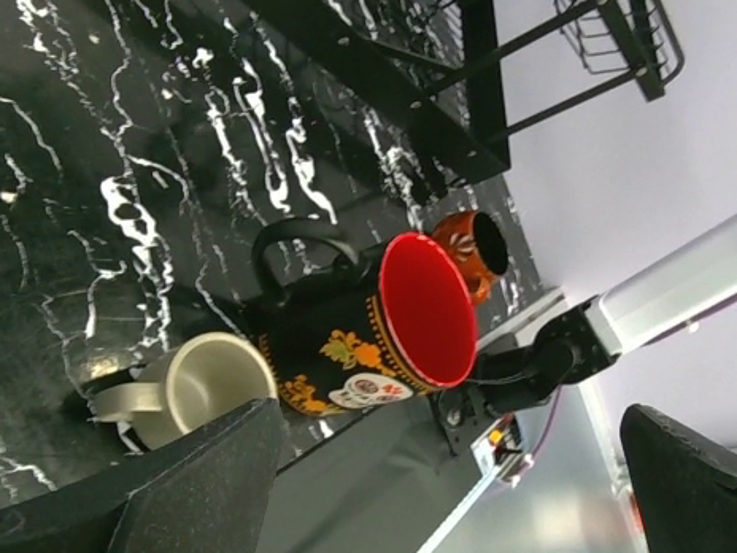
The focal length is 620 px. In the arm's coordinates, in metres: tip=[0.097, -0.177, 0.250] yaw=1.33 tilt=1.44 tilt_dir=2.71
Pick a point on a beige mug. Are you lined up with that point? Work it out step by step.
Beige mug: at (215, 374)
Going straight down, the gripper lands at: (4, 516)
Offset right in the picture ~ 0.074 m
Offset up in the picture ~ 0.090 m
Picture right, in the arm's axes = (cos(yaw), sin(yaw)) = (cos(1.33), sin(1.33)) = (0.238, 0.971)
Picture up, in the arm's axes = (-sin(yaw), cos(yaw)) = (-0.971, 0.238)
Move = offset right * picture right + offset up * picture up = 0.074 * (0.238, 0.971) + 0.090 * (-0.971, 0.238) = (-0.070, 0.093) m
Target = tip + move = (0.097, -0.177) + (-0.070, 0.093) = (0.027, -0.084) m
Length of the move = sqrt((-0.070)**2 + 0.093**2) = 0.116 m
Lined up (within 0.02 m)? 0.116 >= 0.02, so no
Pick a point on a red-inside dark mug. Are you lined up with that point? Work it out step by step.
Red-inside dark mug: at (364, 334)
Going straight down, the gripper lands at: (4, 516)
Offset right in the picture ~ 0.122 m
Offset up in the picture ~ 0.118 m
Picture right, in the arm's axes = (cos(yaw), sin(yaw)) = (cos(1.33), sin(1.33)) = (0.238, 0.971)
Picture up, in the arm's axes = (-sin(yaw), cos(yaw)) = (-0.971, 0.238)
Move = offset right * picture right + offset up * picture up = 0.122 * (0.238, 0.971) + 0.118 * (-0.971, 0.238) = (-0.086, 0.147) m
Target = tip + move = (0.097, -0.177) + (-0.086, 0.147) = (0.011, -0.030) m
Length of the move = sqrt((-0.086)**2 + 0.147**2) = 0.170 m
Lined up (within 0.02 m)? 0.170 >= 0.02, so no
